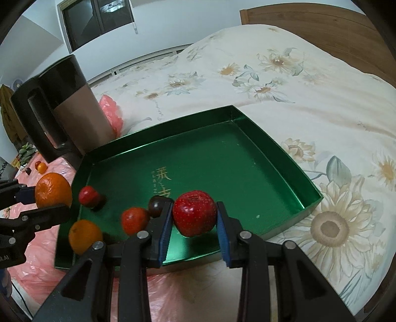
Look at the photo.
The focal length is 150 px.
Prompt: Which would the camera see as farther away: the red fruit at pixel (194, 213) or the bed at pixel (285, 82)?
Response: That's the bed.

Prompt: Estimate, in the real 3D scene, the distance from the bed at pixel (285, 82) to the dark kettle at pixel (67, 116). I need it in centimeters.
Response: Just about 53.2 centimeters.

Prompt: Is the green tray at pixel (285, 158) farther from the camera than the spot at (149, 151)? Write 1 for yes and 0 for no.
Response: 0

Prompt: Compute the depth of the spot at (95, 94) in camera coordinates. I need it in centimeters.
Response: 79.7 centimeters or so.

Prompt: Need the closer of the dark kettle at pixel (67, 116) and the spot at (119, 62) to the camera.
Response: The dark kettle at pixel (67, 116) is the nearer one.

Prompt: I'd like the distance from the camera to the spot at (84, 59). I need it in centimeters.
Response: About 119.1 centimeters from the camera.

